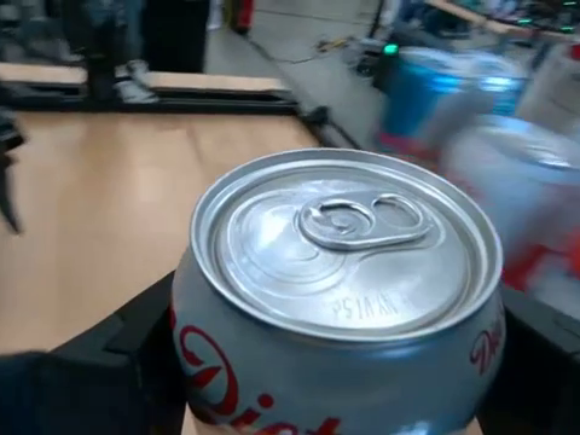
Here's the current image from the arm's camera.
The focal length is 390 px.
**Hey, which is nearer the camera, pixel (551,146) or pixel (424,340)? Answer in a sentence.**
Of pixel (551,146) and pixel (424,340), the one in front from the camera's view is pixel (424,340).

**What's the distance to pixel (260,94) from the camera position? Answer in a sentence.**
Seen from the camera, pixel (260,94) lies at a depth of 0.840 m.

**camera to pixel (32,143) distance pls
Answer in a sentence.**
The image puts pixel (32,143) at a depth of 0.563 m.

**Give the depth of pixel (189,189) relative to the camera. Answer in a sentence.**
The camera sees pixel (189,189) at a depth of 0.560 m.

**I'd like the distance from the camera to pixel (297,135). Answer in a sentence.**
From the viewpoint of this photo, pixel (297,135) is 0.764 m away.

